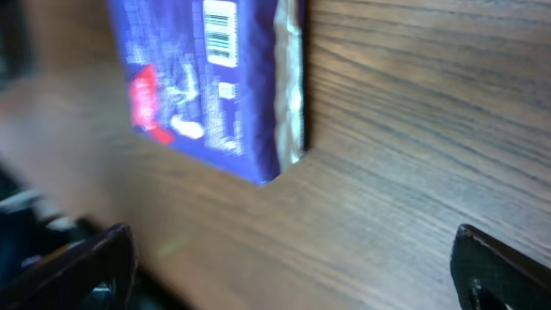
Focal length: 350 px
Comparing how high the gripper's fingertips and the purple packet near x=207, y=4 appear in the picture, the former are lower.
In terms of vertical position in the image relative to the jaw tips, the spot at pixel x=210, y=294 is further down.
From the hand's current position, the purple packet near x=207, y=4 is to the left.
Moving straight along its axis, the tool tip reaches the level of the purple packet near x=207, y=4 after 4.4 inches.
